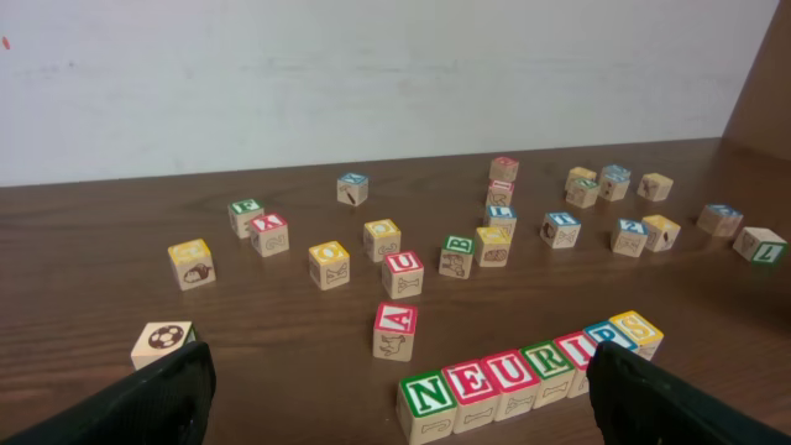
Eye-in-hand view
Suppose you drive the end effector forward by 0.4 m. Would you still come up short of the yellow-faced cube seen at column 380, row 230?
no
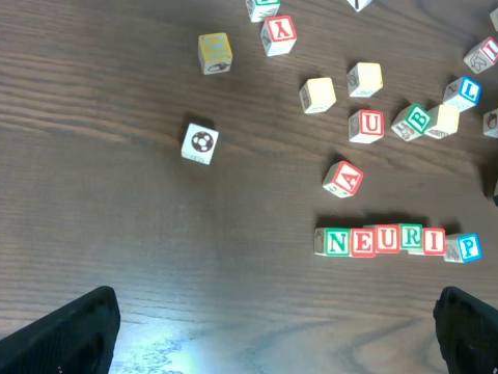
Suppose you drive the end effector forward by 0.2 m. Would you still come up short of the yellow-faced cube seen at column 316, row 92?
yes
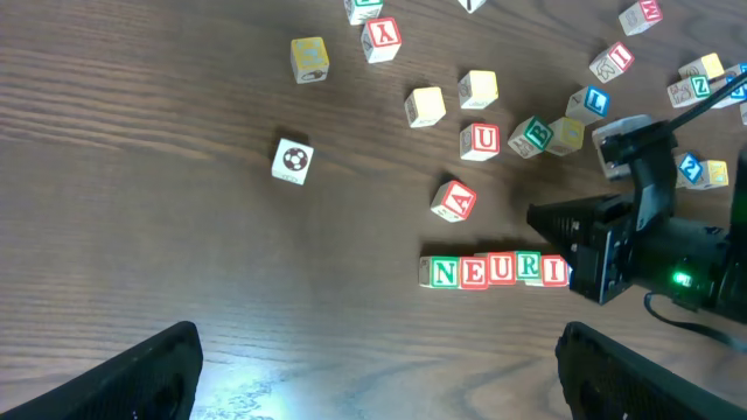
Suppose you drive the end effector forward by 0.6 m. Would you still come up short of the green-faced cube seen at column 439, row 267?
no
